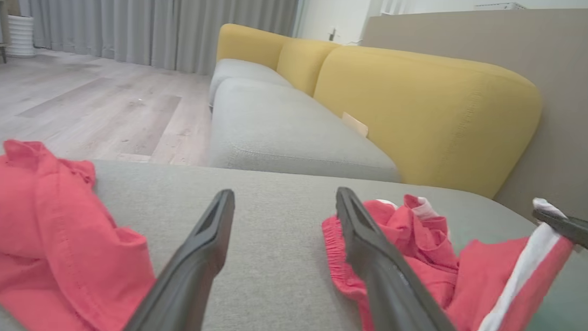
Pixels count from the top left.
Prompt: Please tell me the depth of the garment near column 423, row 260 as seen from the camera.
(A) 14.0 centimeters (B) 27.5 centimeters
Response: B

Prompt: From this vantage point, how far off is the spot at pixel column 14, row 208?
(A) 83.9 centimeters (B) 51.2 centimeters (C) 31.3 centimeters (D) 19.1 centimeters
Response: D

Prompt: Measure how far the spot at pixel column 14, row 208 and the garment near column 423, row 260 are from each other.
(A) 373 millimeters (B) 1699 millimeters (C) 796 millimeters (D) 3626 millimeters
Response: A

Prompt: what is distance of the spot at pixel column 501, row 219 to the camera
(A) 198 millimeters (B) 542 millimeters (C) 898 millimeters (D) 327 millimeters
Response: B

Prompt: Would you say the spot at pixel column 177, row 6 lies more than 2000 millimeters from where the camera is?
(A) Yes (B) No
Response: A

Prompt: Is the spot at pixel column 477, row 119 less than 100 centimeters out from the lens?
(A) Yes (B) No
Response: A

